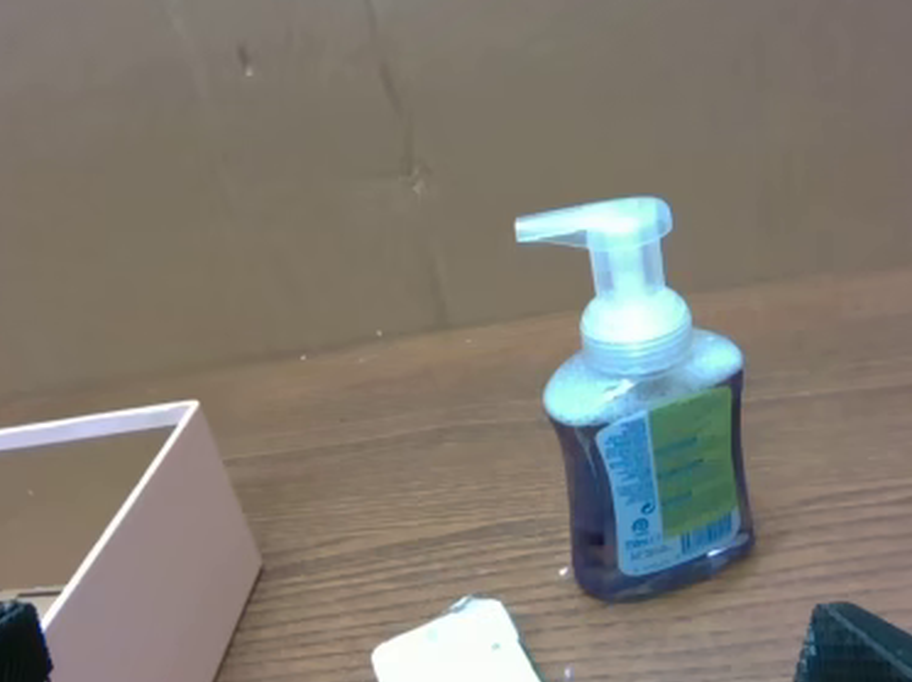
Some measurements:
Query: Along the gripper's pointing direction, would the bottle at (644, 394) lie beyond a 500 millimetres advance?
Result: no
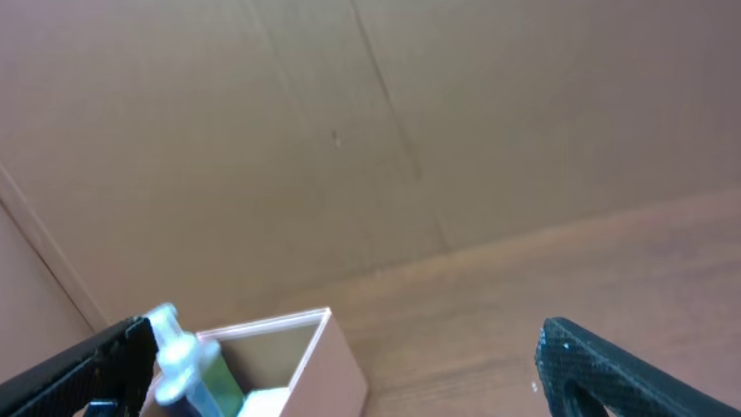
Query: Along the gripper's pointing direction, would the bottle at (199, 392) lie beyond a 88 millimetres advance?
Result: yes
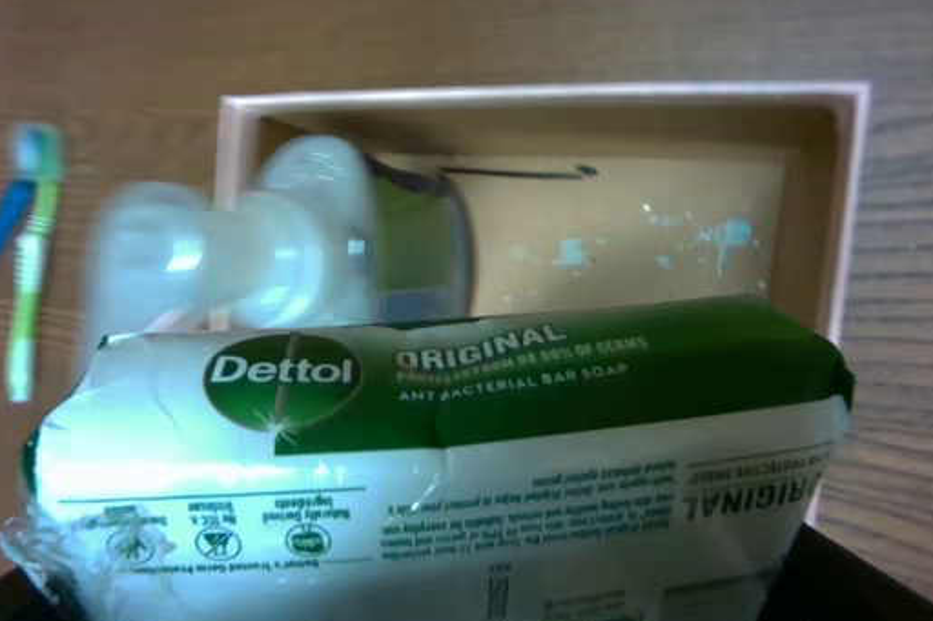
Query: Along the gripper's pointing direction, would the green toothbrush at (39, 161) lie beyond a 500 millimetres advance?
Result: no
